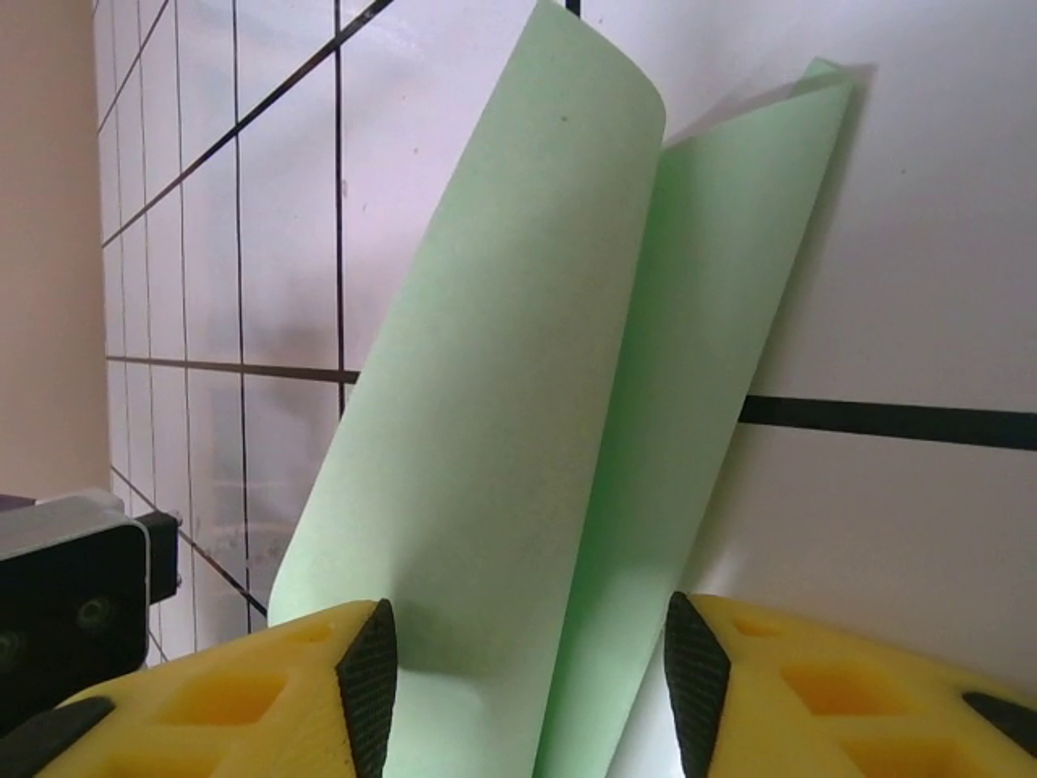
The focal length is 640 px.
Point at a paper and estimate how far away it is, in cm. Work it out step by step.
Location: (451, 498)
Edge pixels: (378, 341), (718, 465)
Apparent span = √((718 - 378)² + (465 - 341)²) = 362 px
True span ≈ 5.5 cm
Distance = focal length · true span / apparent span = 640 · 5.5 / 362 = 9.7 cm
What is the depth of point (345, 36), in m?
0.185
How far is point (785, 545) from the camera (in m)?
0.088
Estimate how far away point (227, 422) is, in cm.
29.1
